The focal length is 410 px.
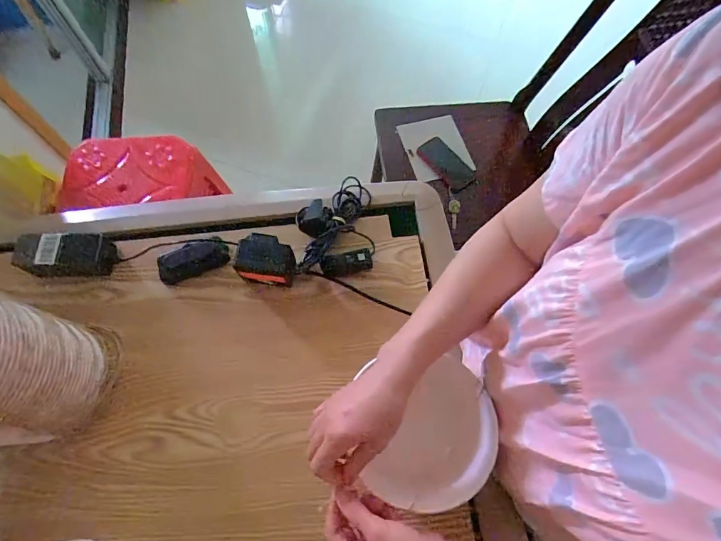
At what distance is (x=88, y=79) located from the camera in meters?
1.886

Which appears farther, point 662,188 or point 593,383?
point 593,383

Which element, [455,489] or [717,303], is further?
[455,489]

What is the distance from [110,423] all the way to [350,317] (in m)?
0.366

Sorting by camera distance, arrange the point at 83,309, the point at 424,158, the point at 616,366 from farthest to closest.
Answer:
the point at 424,158, the point at 83,309, the point at 616,366

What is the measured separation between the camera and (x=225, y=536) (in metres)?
0.512

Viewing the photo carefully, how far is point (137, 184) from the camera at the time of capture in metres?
0.912

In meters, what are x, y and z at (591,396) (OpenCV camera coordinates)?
(0.159, 0.088, 0.295)

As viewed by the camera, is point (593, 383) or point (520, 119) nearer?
point (593, 383)

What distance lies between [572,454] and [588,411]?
4.2 centimetres

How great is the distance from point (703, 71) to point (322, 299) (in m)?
0.479

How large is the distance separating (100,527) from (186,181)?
2.347ft

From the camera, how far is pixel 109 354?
1.922 ft

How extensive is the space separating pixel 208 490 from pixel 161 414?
0.122 metres

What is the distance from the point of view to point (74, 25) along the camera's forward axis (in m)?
1.684

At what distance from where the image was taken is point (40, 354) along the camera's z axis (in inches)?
17.54

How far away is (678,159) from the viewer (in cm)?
23.9

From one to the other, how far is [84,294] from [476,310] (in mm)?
578

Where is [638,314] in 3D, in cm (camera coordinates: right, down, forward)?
(16.9, 2.7, 26.2)

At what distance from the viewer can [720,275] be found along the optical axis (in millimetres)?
224

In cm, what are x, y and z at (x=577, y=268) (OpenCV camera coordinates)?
(15.5, -0.1, 30.6)

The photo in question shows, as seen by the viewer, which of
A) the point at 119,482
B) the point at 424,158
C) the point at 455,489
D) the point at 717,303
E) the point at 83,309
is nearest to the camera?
the point at 717,303

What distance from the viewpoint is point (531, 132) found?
3.591 feet
